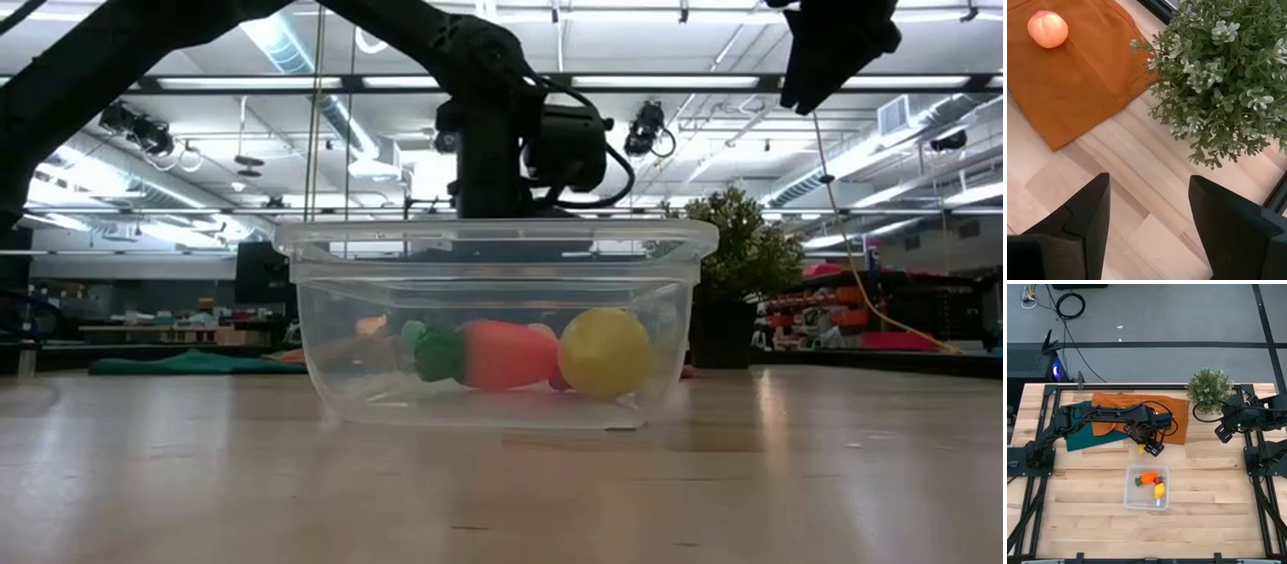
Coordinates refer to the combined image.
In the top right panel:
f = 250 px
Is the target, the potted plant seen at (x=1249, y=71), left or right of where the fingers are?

Right

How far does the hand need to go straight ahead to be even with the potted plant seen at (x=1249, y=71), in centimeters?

11.9 cm

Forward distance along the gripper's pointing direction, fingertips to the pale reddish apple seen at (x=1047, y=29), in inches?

11.5 in

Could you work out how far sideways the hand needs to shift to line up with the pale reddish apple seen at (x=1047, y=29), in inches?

4.6 in to the left

